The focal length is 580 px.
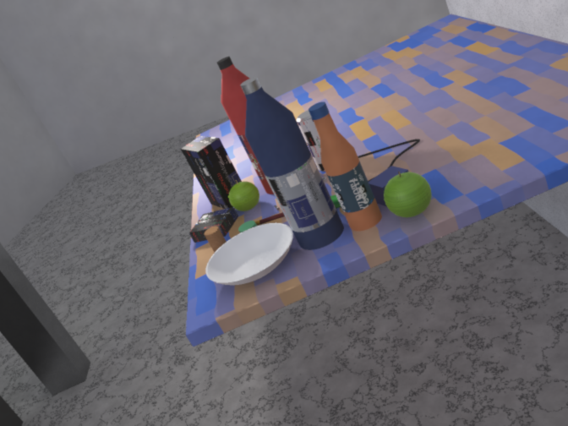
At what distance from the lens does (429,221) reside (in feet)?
3.15

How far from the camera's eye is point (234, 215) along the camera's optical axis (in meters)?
1.28

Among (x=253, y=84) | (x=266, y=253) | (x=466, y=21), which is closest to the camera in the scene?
(x=253, y=84)

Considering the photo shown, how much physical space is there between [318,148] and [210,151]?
0.24 meters

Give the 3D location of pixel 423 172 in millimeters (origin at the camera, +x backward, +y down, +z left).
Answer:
(-1109, -76, -264)

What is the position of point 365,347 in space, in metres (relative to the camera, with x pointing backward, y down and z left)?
(-1.811, 0.417, -0.252)

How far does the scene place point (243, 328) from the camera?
7.117 ft

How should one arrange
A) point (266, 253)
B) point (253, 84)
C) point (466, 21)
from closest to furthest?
point (253, 84), point (266, 253), point (466, 21)

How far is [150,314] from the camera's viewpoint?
2554mm

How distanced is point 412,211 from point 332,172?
0.15 metres

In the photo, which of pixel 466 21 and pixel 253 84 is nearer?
pixel 253 84

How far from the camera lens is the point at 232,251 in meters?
1.12

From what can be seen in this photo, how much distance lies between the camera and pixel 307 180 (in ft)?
3.21

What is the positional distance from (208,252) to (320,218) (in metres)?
0.30

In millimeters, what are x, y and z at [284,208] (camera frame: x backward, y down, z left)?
(-1014, -8, -1)

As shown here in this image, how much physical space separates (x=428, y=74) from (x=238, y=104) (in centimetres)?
60.3

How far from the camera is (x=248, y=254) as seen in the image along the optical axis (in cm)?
111.4

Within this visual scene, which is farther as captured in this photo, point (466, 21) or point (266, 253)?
point (466, 21)

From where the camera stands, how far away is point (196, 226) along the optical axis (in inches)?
50.18

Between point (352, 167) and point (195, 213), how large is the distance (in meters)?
0.56

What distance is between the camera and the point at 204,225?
1.26 m

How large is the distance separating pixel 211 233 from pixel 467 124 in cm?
56.7
